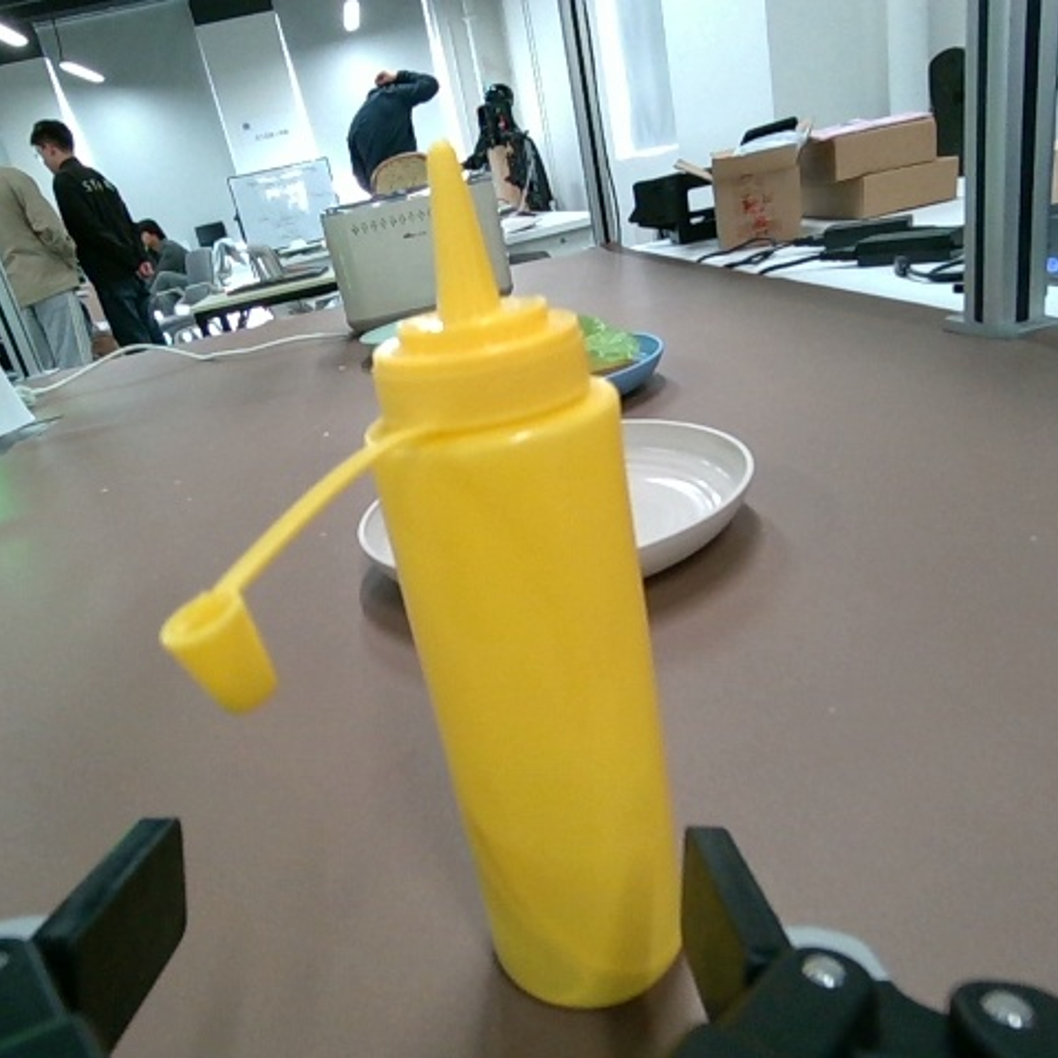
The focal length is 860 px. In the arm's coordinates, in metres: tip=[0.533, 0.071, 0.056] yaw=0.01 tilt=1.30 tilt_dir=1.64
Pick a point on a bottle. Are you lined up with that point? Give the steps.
Bottle: pixel (525, 662)
Where the gripper would land if it went straight down: (505, 1053)
Error right in the picture: about 0.024 m
Error up in the picture: about 0.006 m
Picture right, in the arm's axes = (cos(yaw), sin(yaw)) = (cos(0.01), sin(0.01)) = (1.000, 0.010)
Picture up, in the arm's axes = (-sin(yaw), cos(yaw)) = (-0.010, 1.000)
Move = error right * picture right + error up * picture up = 0.024 * (1.000, 0.010) + 0.006 * (-0.010, 1.000) = (0.024, 0.006) m
Goal = tip + move = (0.533, 0.071) + (0.024, 0.006) = (0.557, 0.077) m
Distance to move = sqrt(0.024^2 + 0.006^2) = 0.025 m
Lined up (within 0.02 m)? 0.025 >= 0.02, so no
